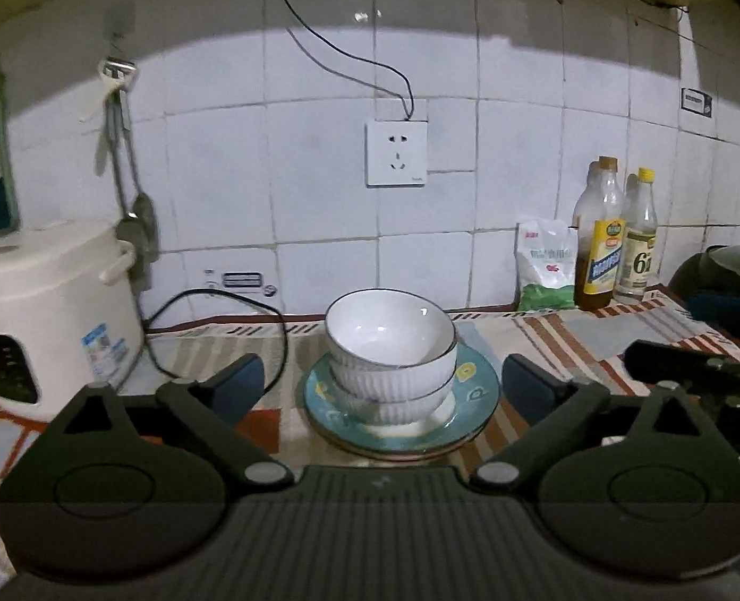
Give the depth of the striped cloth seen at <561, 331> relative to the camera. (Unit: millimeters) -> The camera is separated from the striped cloth seen at <561, 331> by 571 millimeters.
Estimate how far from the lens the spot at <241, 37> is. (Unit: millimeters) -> In this image, the depth of the spot at <241, 37> is roughly 437 millimeters.
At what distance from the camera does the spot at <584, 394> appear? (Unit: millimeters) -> Along the camera's viewing axis, the spot at <584, 394> is 88 millimeters out.
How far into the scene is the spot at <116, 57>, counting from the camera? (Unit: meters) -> The spot at <116, 57> has a depth from the camera of 0.414 meters.
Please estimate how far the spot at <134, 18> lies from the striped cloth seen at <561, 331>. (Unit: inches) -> Straight-line distance, the spot at <134, 18> to the striped cloth seen at <561, 331>: 32.1 inches.
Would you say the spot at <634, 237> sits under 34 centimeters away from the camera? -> no
